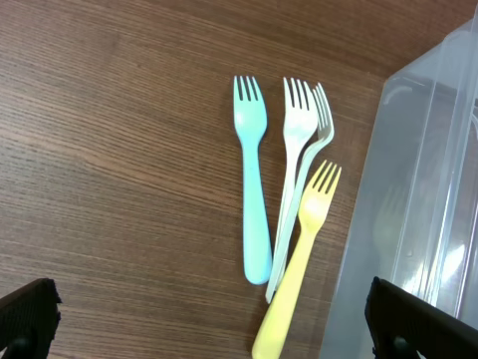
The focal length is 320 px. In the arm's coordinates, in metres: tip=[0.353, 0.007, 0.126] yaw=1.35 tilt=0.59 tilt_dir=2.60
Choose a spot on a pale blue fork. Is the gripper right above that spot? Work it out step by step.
Pale blue fork: at (249, 109)
Going straight down, the gripper lands at: (171, 246)
Error right in the image ≈ 0.055 m
Error up in the image ≈ 0.102 m
Image right, in the arm's axes = (cos(yaw), sin(yaw)) = (cos(1.35), sin(1.35)) = (0.219, 0.976)
Image up, in the arm's axes = (-sin(yaw), cos(yaw)) = (-0.976, 0.219)
Move = error right × image right + error up × image up = 0.055 × (0.219, 0.976) + 0.102 × (-0.976, 0.219) = (-0.088, 0.076) m
Target = tip + move = (0.353, 0.007) + (-0.088, 0.076) = (0.265, 0.083) m
Distance to move = √((-0.088)² + 0.076²) = 0.116 m
Lined up (within 0.02 m)? 0.116 ≥ 0.02, so no
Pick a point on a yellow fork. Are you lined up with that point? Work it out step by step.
Yellow fork: at (320, 187)
Going straight down, the gripper lands at: (171, 246)
Error right in the image ≈ 0.117 m
Error up in the image ≈ 0.045 m
Image right, in the arm's axes = (cos(yaw), sin(yaw)) = (cos(1.35), sin(1.35)) = (0.219, 0.976)
Image up, in the arm's axes = (-sin(yaw), cos(yaw)) = (-0.976, 0.219)
Move = error right × image right + error up × image up = 0.117 × (0.219, 0.976) + 0.045 × (-0.976, 0.219) = (-0.018, 0.124) m
Target = tip + move = (0.353, 0.007) + (-0.018, 0.124) = (0.335, 0.131) m
Distance to move = √((-0.018)² + 0.124²) = 0.125 m
Lined up (within 0.02 m)? 0.125 ≥ 0.02, so no
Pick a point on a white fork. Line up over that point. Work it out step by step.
White fork: at (325, 118)
Going straight down, the gripper lands at: (171, 246)
Error right in the image ≈ 0.114 m
Error up in the image ≈ 0.098 m
Image right, in the arm's axes = (cos(yaw), sin(yaw)) = (cos(1.35), sin(1.35)) = (0.219, 0.976)
Image up, in the arm's axes = (-sin(yaw), cos(yaw)) = (-0.976, 0.219)
Move = error right × image right + error up × image up = 0.114 × (0.219, 0.976) + 0.098 × (-0.976, 0.219) = (-0.071, 0.133) m
Target = tip + move = (0.353, 0.007) + (-0.071, 0.133) = (0.282, 0.140) m
Distance to move = √((-0.071)² + 0.133²) = 0.151 m
Lined up before moving (within 0.02 m)? 0.151 ≥ 0.02, so no
